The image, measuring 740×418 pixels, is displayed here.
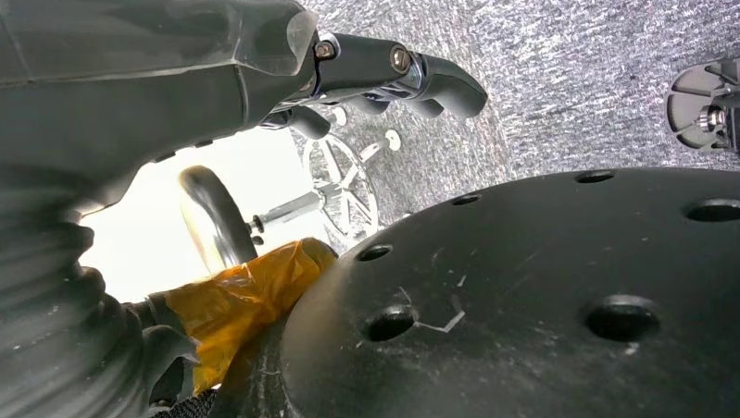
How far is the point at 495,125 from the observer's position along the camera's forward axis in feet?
3.00

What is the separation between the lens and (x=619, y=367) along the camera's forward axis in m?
0.05

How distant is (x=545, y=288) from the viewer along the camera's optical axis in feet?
0.20

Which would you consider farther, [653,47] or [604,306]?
[653,47]

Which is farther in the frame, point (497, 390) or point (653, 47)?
point (653, 47)

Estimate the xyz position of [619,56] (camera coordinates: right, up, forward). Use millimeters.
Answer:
(416, 255, 664)

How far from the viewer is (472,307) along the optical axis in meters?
0.07

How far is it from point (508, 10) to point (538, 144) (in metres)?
0.28

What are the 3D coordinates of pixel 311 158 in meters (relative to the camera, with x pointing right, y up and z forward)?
(-0.231, 0.200, 1.594)

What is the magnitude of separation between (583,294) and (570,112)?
0.81m

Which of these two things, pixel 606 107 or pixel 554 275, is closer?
pixel 554 275

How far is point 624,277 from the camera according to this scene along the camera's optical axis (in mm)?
57

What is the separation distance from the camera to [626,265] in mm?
56

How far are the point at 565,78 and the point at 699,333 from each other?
2.678 feet

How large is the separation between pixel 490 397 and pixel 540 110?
2.839ft

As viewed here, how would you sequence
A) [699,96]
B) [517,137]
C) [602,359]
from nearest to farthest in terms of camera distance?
[602,359]
[699,96]
[517,137]

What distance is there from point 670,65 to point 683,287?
28.84 inches

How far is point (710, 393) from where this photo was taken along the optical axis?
0.04 meters

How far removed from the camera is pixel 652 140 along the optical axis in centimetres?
67.0

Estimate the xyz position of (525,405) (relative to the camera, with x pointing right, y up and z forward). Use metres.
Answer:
(0.018, -0.022, 0.045)

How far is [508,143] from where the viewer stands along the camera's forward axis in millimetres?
900

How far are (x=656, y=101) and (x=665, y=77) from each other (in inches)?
1.54

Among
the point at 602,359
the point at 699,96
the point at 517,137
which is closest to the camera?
the point at 602,359
